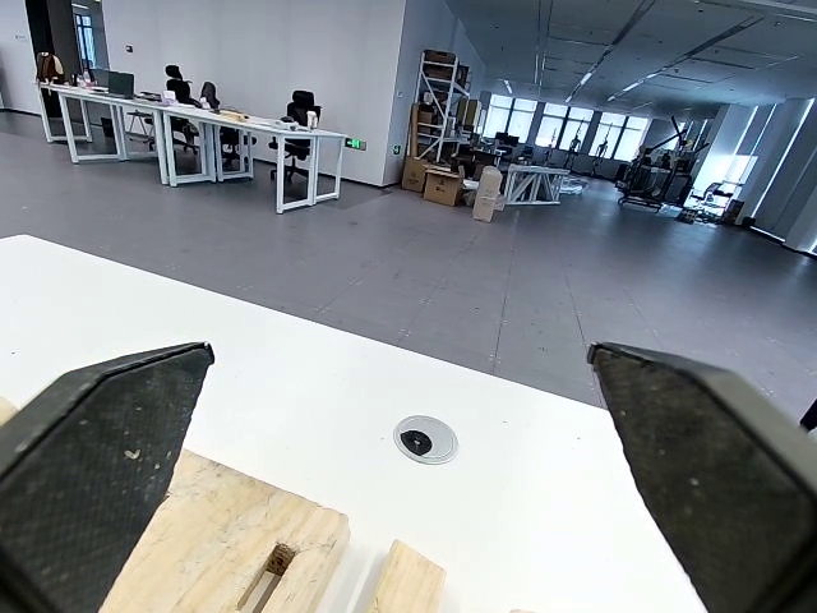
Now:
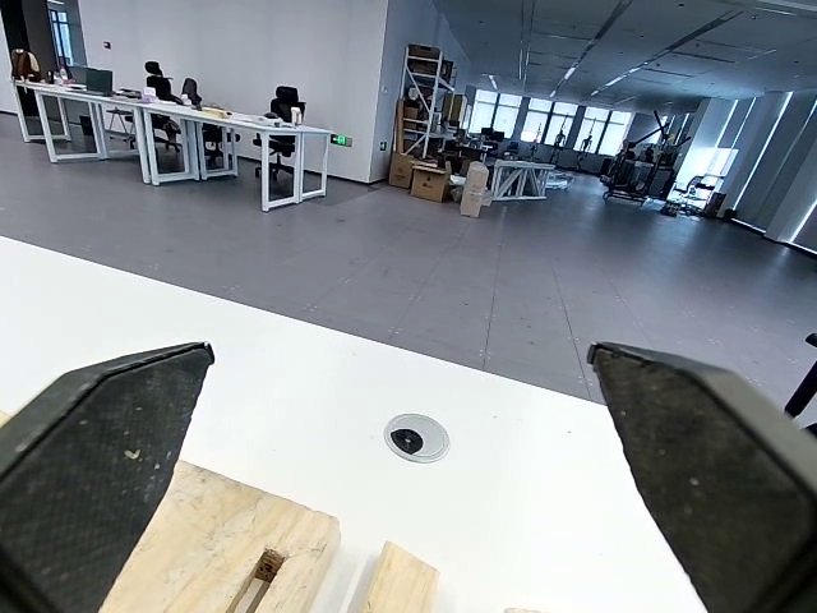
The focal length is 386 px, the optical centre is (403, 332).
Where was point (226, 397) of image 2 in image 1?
[241, 395]
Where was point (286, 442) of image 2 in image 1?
[298, 440]
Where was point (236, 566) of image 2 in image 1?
[249, 558]
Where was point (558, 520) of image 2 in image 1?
[565, 525]
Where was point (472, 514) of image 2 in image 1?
[480, 516]
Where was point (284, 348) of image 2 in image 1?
[297, 348]
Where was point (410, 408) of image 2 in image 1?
[419, 410]
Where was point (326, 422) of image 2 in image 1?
[337, 421]
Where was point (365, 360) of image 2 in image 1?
[376, 362]
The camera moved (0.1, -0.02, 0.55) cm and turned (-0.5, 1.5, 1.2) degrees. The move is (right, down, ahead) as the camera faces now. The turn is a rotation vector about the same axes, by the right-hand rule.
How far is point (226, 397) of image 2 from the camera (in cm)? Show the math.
Same point in image 1: (241, 395)
Lens distortion: small
With the camera's turn undone = (241, 395) rotated by (0.5, -1.5, -1.2) degrees = (231, 396)
Disparity in x = 231 - 226 = 5 px, too small to triangulate
Depth ≈ 34.9 cm
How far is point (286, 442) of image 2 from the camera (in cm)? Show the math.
Same point in image 1: (298, 440)
Lens distortion: small
With the camera's turn undone = (298, 440) rotated by (0.5, -1.5, -1.2) degrees = (290, 439)
Disparity in x = 290 - 286 = 4 px, too small to triangulate
Depth ≈ 31.6 cm
